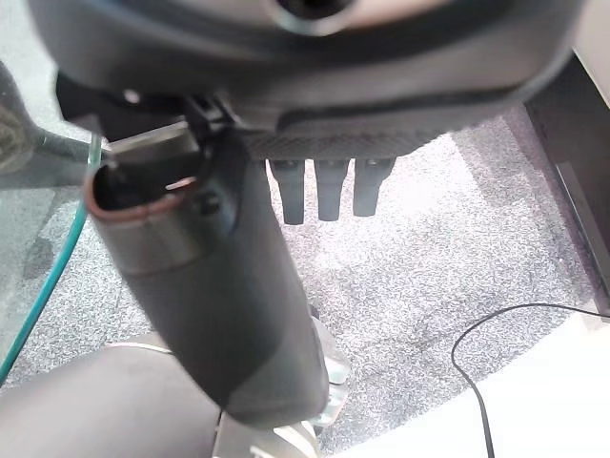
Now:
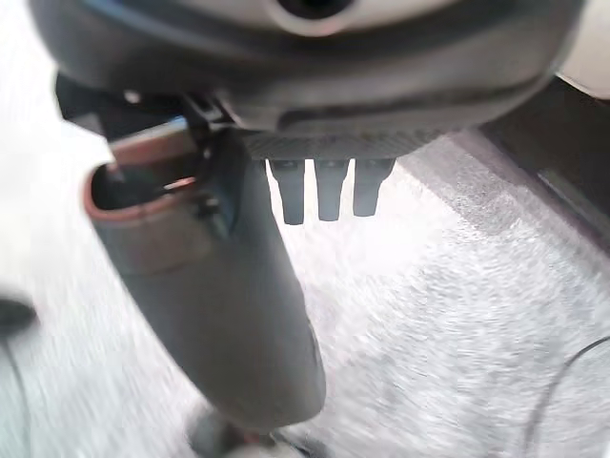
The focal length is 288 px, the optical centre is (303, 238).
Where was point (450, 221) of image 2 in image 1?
[465, 186]
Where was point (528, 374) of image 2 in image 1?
[470, 310]
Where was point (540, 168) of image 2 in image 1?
[561, 161]
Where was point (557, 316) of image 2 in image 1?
[511, 279]
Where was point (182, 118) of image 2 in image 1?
on the gripper
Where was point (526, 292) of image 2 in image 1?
[498, 256]
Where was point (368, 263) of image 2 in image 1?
[386, 205]
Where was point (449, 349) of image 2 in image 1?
[422, 280]
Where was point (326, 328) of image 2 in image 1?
[340, 245]
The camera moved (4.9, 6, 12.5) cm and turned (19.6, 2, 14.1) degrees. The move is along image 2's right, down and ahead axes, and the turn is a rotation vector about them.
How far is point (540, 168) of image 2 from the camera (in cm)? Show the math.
Same point in image 1: (561, 161)
Lens distortion: small
With the camera's turn undone = (561, 161) rotated by (-19.6, -2, -14.1) degrees = (516, 207)
Shift in y = 207 - 168 = 39 px
Pixels from centre = 207 - 238 = -31 px
Depth = (focal length * move down - pixels from centre * move ahead) / shift = (288 * 6 - (-31) * 12.5) / 39 = (1728 - (-387.5)) / 39 = 2115.5 / 39 = 54.2 cm
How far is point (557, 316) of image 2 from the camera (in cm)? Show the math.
Same point in image 1: (511, 279)
Lens distortion: small
With the camera's turn undone = (511, 279) rotated by (-19.6, -2, -14.1) degrees = (528, 328)
Shift in x = 528 - 557 = -29 px
Pixels from centre = 528 - 303 = 225 px
Depth = (focal length * move right - pixels from centre * move ahead) / shift = (288 * 4.9 - 225 * 12.5) / (-29) = (1411.2 - 2812.5) / (-29) = -1401.3 / (-29) = 48.3 cm
